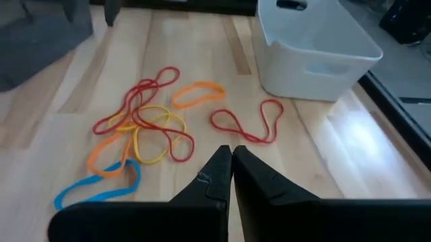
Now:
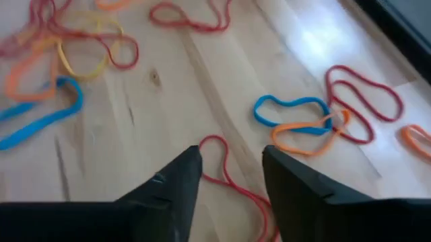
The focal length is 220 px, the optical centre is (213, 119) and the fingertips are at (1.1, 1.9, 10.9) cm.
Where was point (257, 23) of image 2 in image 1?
[302, 143]
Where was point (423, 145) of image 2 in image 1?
out of view
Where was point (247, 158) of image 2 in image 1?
out of view
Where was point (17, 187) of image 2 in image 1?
out of view
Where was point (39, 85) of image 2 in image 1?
[111, 163]
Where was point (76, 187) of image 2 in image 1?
out of view
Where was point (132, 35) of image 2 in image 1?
[191, 134]
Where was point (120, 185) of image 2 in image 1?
out of view
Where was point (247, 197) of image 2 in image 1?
out of view
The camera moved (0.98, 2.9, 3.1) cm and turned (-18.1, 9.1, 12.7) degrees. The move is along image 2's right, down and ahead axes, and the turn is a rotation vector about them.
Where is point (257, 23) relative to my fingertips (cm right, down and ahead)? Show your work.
Match in image 1: (302, 143)
Lens distortion: small
Without the rotation = (302, 143) rotated by (18.1, -9.1, -12.7) degrees = (261, 58)
Parallax in y = 58 − 23 = 35 px
Pixels from centre = 58 − 119 = -61 px
Depth = (focal length × move down − pixels from centre × move ahead) / parallax = (220 × 2.9 − (-61) × 3.1) / 35 = (638 − (-189.1)) / 35 = 827.1 / 35 = 23.6 cm
Right of the camera = (x − centre x) × depth / focal length = (257 − 213) × 23.6 / 220 = 4.7 cm
Down from the camera = (y − centre y) × depth / focal length = (23 − 119) × 23.6 / 220 = -10.3 cm
Offset = (right, down, depth) − fingertips = (4.7, -10.3, 23.6) − (1.1, 1.9, 10.9) = (3.6, -12.2, 12.7) cm
Between the fingers? no
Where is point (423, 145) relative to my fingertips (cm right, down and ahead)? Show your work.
Match in image 1: out of view, so can't triangulate
Depth by eye ≈ 20.1 cm
Right of the camera ≈ 19.5 cm
Down from the camera ≈ 2.4 cm
Offset = (right, down, depth) − fingertips = (19.5, 2.4, 20.1) − (1.1, 1.9, 10.9) = (18.4, 0.5, 9.2) cm
Between the fingers? no
